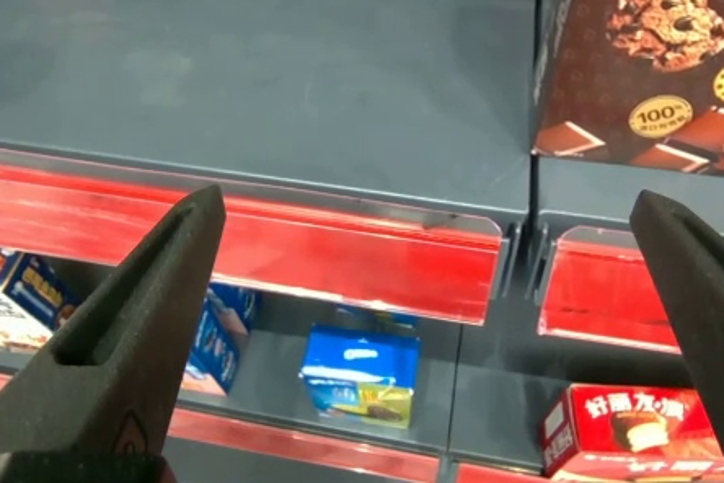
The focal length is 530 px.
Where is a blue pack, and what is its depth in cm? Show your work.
Position in the image: (357, 374)
Edge pixels: (303, 367), (412, 383)
Span in the image = √((412 − 303)² + (383 − 367)²) = 110 px
Physical span ≈ 9.5 cm
Distance = focal length × physical span ÷ span in the image = 530 × 9.5 ÷ 110 = 45.8 cm
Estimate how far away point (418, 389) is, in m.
0.57
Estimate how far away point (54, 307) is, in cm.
54.6
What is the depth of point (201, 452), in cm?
62.0
